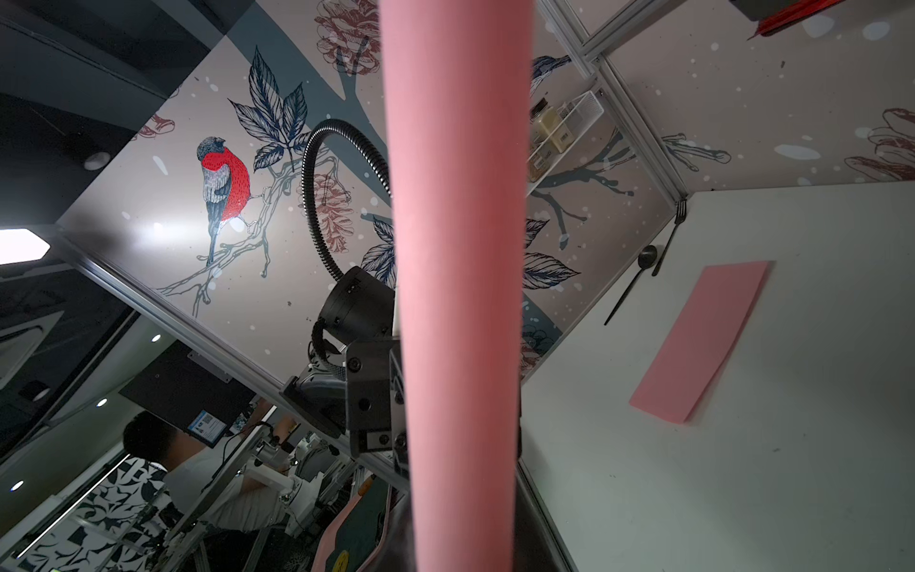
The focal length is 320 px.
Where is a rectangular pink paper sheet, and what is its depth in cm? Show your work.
Location: (706, 328)
Endpoints: (657, 416), (743, 263)
Size in the image = sqrt((743 - 657)^2 + (416 - 263)^2) = 176 px
True size: about 30.0 cm
Depth = focal length * true size / size in the image = 320 * 30.0 / 176 = 54.5 cm
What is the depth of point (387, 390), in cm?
16.2
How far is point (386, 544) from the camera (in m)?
0.068
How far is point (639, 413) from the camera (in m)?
0.527
